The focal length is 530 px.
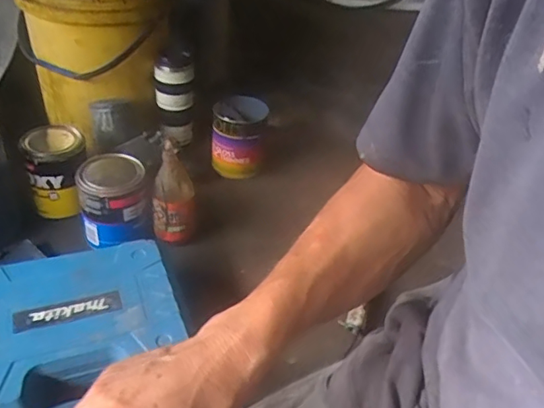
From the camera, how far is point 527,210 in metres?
0.268

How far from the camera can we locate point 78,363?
1.966 ft

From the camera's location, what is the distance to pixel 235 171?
1001mm

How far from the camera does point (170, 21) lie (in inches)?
38.83

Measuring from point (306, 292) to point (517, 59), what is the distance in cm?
18.0

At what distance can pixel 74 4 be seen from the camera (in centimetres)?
84.3

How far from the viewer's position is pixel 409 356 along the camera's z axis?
378mm

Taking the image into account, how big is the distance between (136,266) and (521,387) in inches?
20.75

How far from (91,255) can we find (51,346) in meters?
0.148

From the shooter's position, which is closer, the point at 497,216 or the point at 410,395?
the point at 497,216

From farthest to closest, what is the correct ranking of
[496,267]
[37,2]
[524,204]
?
[37,2]
[496,267]
[524,204]

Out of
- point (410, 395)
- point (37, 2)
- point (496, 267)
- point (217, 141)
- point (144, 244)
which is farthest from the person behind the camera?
point (217, 141)

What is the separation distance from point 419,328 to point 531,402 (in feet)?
0.364

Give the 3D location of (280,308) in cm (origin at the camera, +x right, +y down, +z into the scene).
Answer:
(0.5, 6.5, 33.0)

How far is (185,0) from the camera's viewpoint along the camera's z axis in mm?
1045

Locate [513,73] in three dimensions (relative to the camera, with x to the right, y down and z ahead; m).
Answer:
(0.116, -0.063, 0.259)

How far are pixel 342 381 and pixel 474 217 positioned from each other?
0.530ft

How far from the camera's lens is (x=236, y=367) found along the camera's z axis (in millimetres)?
303

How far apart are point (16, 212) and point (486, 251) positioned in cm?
75.0

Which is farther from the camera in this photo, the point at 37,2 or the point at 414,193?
the point at 37,2

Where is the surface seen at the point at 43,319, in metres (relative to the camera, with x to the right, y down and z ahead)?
(-0.278, 0.140, 0.636)

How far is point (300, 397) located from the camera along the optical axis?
0.421 metres

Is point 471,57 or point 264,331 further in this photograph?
point 264,331
